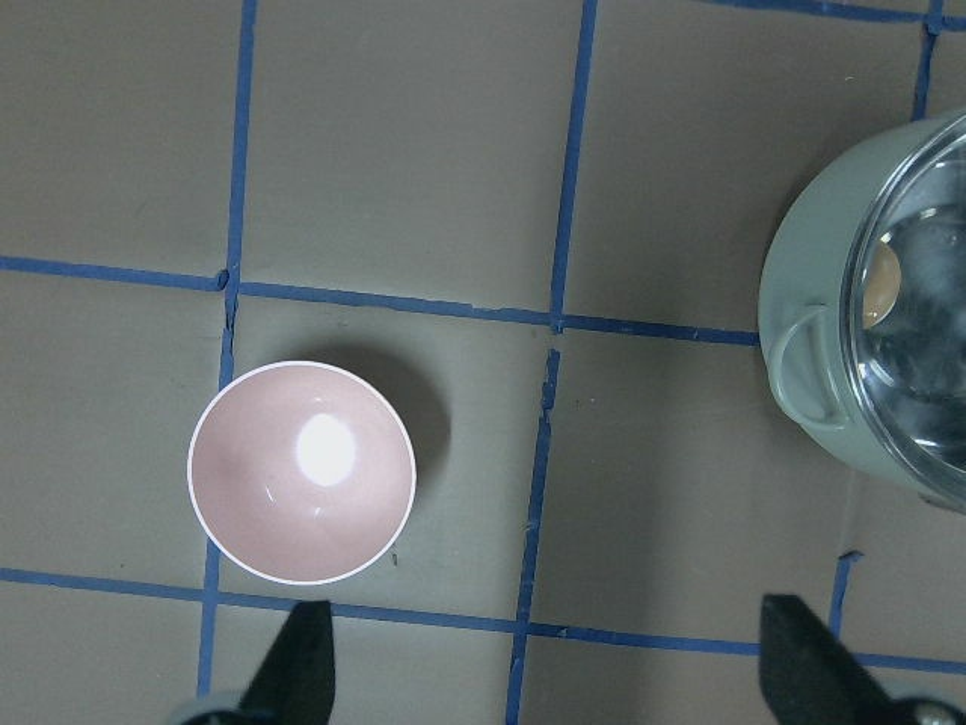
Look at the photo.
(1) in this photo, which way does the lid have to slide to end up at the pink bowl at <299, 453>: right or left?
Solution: Left.
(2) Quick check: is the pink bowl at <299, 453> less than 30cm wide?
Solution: Yep.
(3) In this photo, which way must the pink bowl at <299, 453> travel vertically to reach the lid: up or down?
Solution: Up.
